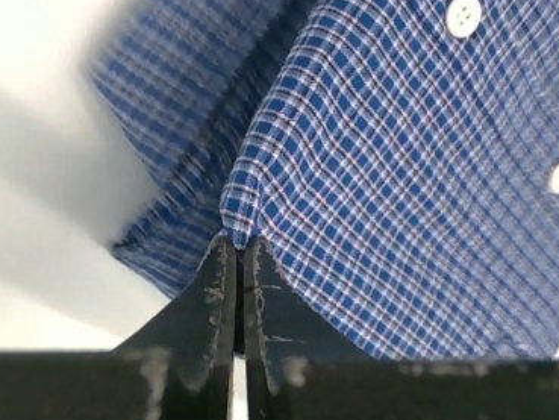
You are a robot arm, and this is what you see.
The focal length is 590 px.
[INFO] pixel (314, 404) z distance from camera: 34 mm.
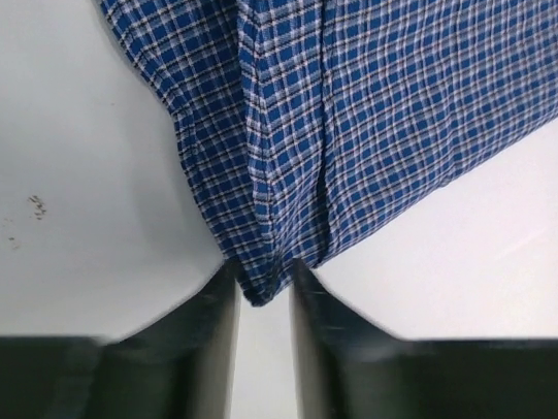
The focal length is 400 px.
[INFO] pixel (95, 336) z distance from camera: 160 mm.
